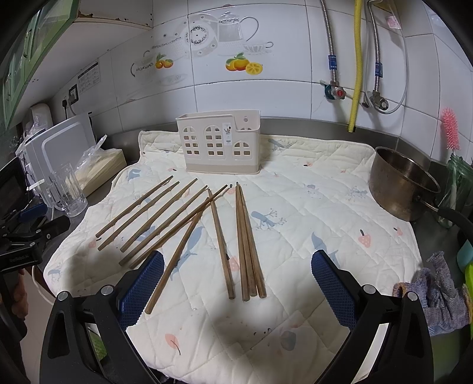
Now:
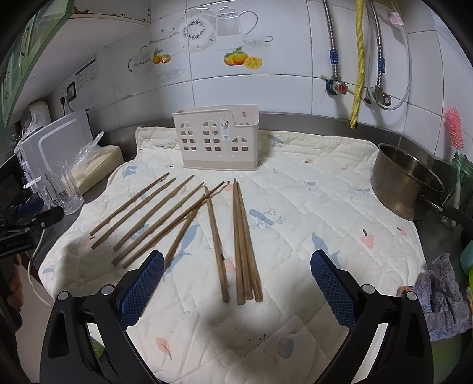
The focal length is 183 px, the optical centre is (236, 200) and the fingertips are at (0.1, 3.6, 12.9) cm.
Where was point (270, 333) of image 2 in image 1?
[274, 327]
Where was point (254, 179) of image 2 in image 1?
[255, 182]
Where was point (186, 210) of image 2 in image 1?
[190, 212]
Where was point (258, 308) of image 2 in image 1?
[262, 304]
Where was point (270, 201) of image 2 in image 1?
[271, 203]
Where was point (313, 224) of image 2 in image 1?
[312, 225]
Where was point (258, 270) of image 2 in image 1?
[261, 268]
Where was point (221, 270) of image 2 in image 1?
[227, 269]
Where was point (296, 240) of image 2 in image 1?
[297, 240]
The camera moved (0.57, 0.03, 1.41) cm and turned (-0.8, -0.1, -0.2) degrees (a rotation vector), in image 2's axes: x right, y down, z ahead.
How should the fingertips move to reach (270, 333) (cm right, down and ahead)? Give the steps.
Same point in image 1: (274, 327)
Lens distortion: too large to triangulate
Depth ≈ 14.2 cm
Right of the camera ≈ 3.4 cm
Down from the camera ≈ 13.1 cm
From the fingertips = (right, down, depth) - fingertips = (3.4, 13.1, 14.2) - (0.1, 3.6, 12.9) = (3.3, 9.5, 1.3) cm
If I closed now, would that point be between the fingertips? no
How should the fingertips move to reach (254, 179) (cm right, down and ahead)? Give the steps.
Same point in image 1: (255, 182)
Lens distortion: small
Corrected for the turn = (255, 182) rotated by (0.8, 0.1, 0.2) degrees = (255, 179)
Disparity in x = 255 - 254 = 1 px, too small to triangulate
Depth ≈ 37.9 cm
Right of the camera ≈ 3.8 cm
Down from the camera ≈ -4.5 cm
From the fingertips = (right, down, depth) - fingertips = (3.8, -4.5, 37.9) - (0.1, 3.6, 12.9) = (3.7, -8.1, 25.0) cm
If I closed now, would that point be between the fingertips? no
